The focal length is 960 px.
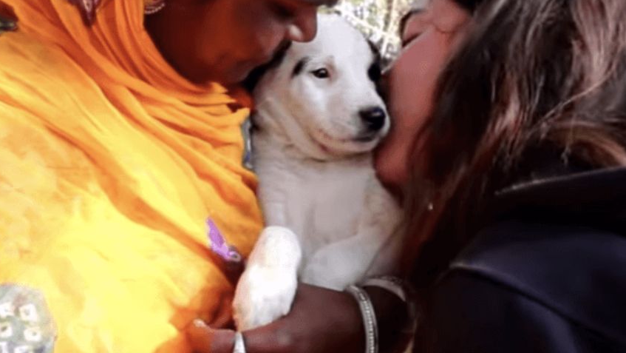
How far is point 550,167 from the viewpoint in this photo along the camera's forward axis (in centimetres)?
102

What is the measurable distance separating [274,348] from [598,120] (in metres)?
0.53

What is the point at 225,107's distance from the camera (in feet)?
5.03

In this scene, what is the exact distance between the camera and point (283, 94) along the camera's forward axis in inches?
67.0

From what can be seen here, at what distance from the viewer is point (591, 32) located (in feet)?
3.62

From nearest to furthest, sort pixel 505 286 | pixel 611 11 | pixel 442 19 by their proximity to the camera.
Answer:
pixel 505 286, pixel 611 11, pixel 442 19

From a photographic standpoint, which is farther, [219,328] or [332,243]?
[332,243]

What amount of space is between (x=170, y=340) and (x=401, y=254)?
17.2 inches

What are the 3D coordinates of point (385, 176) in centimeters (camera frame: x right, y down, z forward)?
(13, 0, 167)

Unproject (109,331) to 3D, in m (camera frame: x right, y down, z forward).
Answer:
(-0.25, 0.19, 1.17)

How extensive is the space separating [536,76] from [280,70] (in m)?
0.70

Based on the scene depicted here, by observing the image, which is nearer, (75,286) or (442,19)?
(75,286)

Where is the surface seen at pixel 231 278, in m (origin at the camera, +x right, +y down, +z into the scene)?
(-0.12, 0.15, 1.41)

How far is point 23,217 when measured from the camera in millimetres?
1164

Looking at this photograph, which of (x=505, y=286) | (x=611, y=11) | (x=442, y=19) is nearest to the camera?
(x=505, y=286)

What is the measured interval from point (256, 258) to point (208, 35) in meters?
0.34

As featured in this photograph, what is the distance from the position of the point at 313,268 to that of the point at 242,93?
1.06 ft

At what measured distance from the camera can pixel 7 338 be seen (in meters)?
1.11

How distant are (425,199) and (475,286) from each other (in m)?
0.35

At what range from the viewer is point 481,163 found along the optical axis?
1.09 m

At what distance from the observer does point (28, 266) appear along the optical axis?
1.14 m

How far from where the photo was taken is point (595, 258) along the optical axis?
91 cm

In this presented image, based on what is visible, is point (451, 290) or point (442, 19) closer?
point (451, 290)
